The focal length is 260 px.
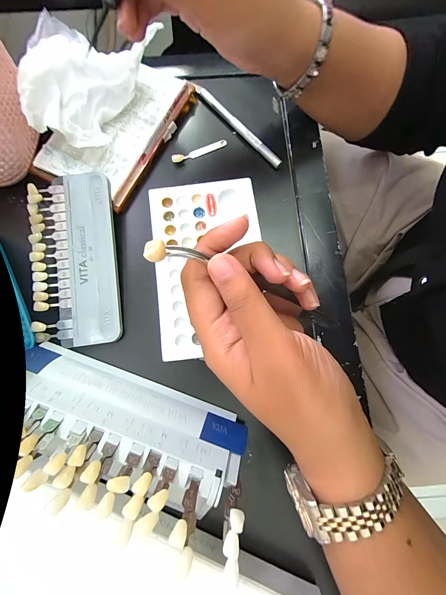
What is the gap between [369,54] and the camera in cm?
20.9

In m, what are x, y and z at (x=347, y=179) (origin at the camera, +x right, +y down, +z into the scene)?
(0.161, -0.153, 0.341)

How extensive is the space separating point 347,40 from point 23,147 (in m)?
0.280

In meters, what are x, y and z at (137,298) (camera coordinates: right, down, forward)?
(-0.079, 0.001, 0.242)

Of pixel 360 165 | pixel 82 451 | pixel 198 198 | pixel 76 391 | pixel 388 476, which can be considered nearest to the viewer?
pixel 388 476

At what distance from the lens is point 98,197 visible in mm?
227

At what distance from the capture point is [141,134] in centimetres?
24.5

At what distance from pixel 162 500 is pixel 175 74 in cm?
36.7

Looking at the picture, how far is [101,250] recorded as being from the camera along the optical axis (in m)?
0.222

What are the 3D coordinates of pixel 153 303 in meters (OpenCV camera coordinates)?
(-0.065, 0.006, 0.246)

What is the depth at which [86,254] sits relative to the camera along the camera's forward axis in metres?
0.219

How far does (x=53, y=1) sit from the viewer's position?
0.266m

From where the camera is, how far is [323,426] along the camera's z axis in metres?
0.113

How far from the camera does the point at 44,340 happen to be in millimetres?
213

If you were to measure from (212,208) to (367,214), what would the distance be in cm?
22.7

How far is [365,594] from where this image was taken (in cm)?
11.8

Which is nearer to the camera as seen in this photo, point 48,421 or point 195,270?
point 195,270

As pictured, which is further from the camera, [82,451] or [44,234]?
[44,234]

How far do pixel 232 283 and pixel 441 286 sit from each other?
16.8 centimetres

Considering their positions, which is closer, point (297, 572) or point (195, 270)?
point (195, 270)

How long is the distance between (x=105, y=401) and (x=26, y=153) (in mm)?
231

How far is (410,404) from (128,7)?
429 millimetres

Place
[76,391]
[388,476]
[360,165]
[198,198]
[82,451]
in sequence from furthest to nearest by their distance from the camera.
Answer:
[360,165] → [198,198] → [76,391] → [82,451] → [388,476]
